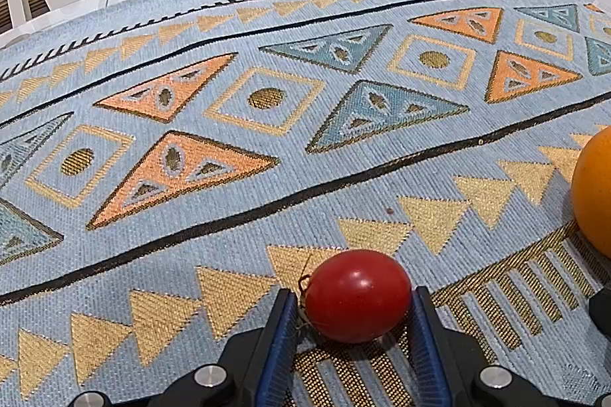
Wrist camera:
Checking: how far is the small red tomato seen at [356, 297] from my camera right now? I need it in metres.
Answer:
0.109 m
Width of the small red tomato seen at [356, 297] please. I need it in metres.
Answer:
0.030 m
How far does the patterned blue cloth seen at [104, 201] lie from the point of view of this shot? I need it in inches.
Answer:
6.1 in
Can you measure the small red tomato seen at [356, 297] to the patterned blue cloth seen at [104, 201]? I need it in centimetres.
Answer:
11.9 cm
